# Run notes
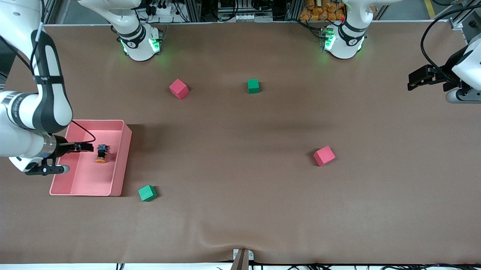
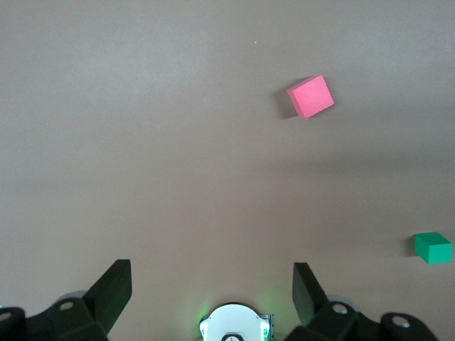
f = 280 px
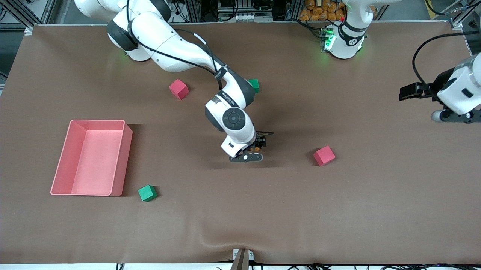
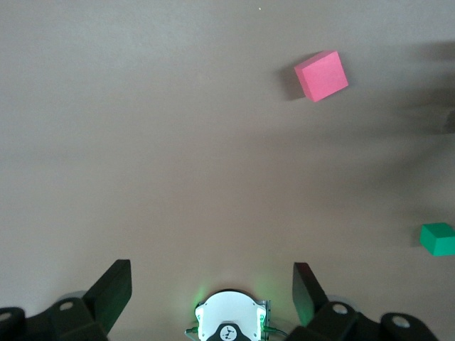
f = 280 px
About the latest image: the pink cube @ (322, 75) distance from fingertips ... 38.5 cm.
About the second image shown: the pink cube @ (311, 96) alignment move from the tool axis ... 16.0 cm right / 17.4 cm up.
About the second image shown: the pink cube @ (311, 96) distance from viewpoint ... 50.7 cm.
